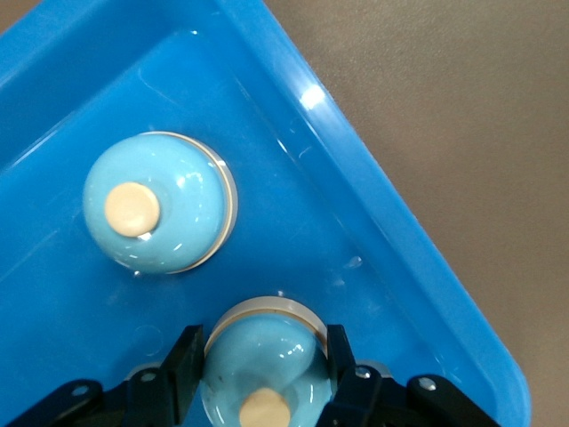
The distance between the lens and the pale blue bell at pixel (257, 361) is 13.1 cm.
When the surface at (277, 15) and the surface at (149, 391) are compared by distance to the camera, the closer is the surface at (149, 391).
The estimated depth of the surface at (500, 223) from the camera is 16.8 cm.
The real-world distance between the pale blue bell at pixel (257, 361) and the surface at (149, 391) is approximately 4.1 cm.
The surface at (191, 253) has a depth from the camera of 14.2 cm.
Measured from the camera, the surface at (155, 383) is 10.9 cm away.
The photo places the surface at (31, 298) at a depth of 17.3 cm.
Looking through the camera, the surface at (414, 187) is about 16.6 cm away.
